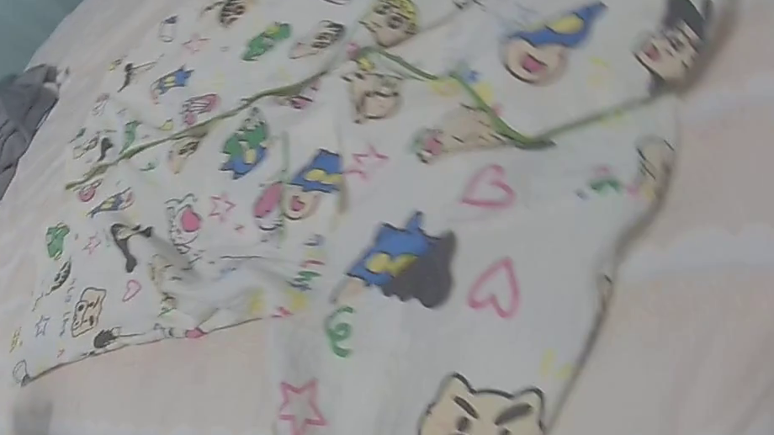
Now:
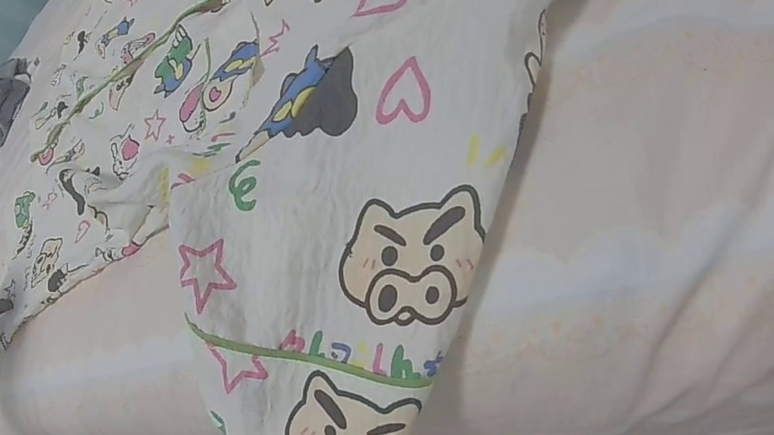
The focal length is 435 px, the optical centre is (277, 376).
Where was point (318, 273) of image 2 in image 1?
[400, 424]
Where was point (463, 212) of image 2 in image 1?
[531, 409]
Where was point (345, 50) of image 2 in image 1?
[449, 233]
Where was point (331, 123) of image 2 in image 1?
[427, 296]
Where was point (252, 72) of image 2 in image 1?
[339, 196]
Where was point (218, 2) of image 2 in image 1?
[297, 94]
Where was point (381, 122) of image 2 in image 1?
[471, 307]
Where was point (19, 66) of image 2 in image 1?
[49, 73]
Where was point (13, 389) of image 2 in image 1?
[41, 429]
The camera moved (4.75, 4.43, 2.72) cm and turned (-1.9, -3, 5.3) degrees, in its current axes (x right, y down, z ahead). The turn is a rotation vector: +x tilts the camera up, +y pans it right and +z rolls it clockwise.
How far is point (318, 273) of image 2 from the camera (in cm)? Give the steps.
In image 1: (400, 424)
Lens distortion: small
With the camera's turn undone = (400, 424) rotated by (1.9, 3, -5.3) degrees = (428, 397)
Disparity in y = 397 - 273 = 124 px
Pixels from centre = 397 - 376 = 21 px
Depth = (focal length × move down - pixels from centre × move ahead) / disparity = (435 × 4.43 - 21 × 2.72) / 124 = (1927.05 - 57.12) / 124 = 1869.93 / 124 = 15.1 cm
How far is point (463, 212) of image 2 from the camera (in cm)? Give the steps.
In image 1: (531, 409)
Lens distortion: too large to triangulate
Estimated depth ≈ 11.6 cm
